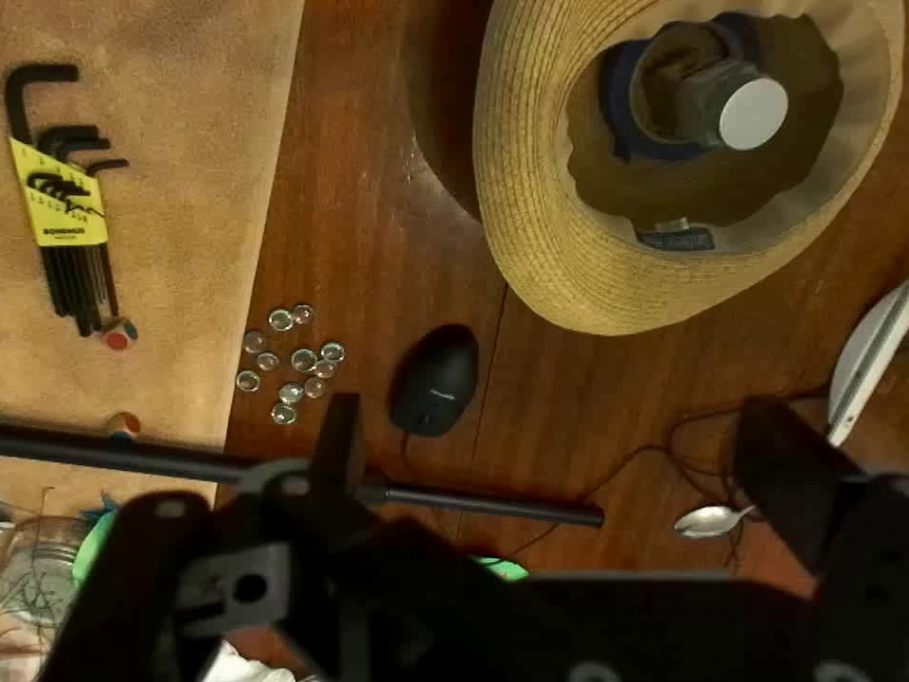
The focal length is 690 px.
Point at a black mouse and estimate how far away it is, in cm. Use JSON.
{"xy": [434, 386], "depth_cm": 57.4}
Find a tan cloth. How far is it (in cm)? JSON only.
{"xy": [186, 62], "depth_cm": 46.4}
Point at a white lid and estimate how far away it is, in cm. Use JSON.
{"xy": [754, 112], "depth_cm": 42.4}
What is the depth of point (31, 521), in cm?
63.2
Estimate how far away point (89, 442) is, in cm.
58.8
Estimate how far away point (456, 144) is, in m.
0.510
